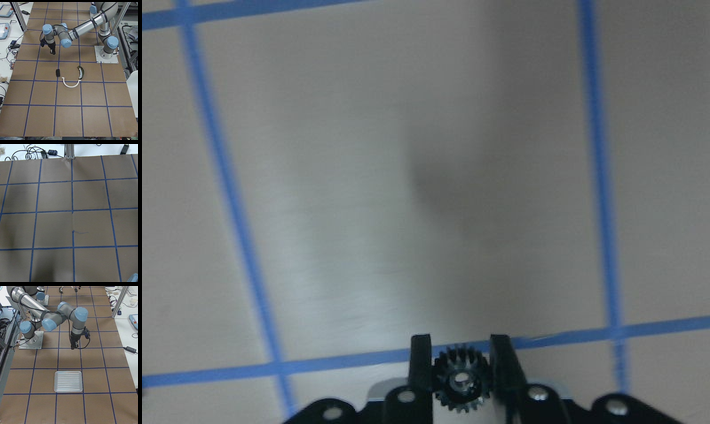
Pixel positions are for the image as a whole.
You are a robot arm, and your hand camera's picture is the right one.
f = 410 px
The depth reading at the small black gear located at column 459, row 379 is 15.1 cm.
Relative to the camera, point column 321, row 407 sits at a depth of 10.8 cm.
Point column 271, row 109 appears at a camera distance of 25.6 cm.
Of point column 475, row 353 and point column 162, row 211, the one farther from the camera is point column 162, row 211.
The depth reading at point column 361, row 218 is 27.0 cm.
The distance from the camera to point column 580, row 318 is 28.6 cm.
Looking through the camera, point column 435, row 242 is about 27.4 cm away.
